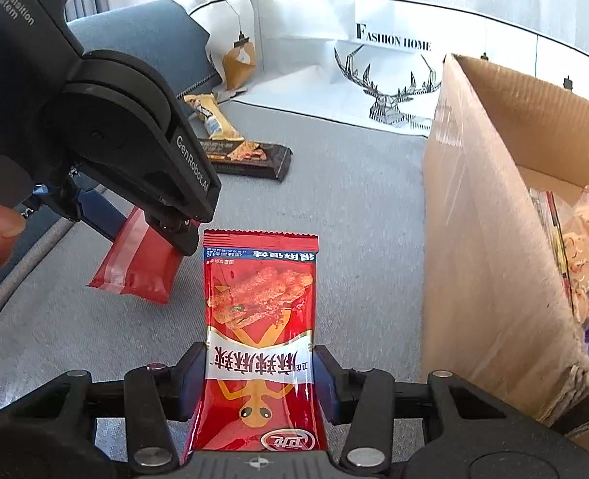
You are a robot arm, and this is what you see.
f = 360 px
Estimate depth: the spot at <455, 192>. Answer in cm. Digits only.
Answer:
20.8
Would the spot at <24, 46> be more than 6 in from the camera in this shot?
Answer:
Nope
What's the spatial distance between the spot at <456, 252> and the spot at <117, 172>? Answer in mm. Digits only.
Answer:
167
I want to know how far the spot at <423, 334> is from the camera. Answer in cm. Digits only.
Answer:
21.5
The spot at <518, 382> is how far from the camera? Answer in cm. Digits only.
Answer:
8.4
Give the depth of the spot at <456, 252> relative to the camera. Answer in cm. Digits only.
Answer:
18.0
